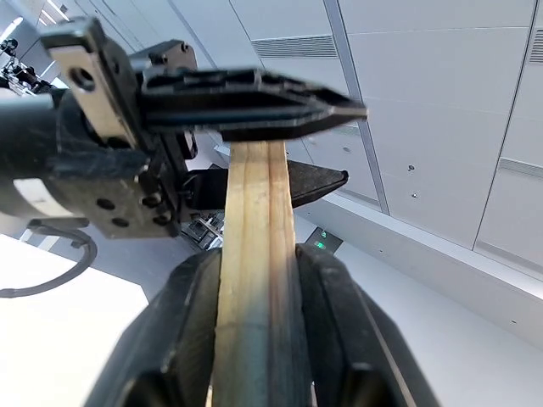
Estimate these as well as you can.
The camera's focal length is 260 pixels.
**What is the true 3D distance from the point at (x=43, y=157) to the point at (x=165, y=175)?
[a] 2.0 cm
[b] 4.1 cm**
b

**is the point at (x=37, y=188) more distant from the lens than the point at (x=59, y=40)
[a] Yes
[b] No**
a

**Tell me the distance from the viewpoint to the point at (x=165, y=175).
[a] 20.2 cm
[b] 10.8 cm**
b

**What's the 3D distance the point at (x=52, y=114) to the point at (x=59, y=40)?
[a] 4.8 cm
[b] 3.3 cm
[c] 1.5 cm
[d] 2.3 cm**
b

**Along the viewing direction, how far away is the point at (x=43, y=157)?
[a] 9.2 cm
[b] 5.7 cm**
a

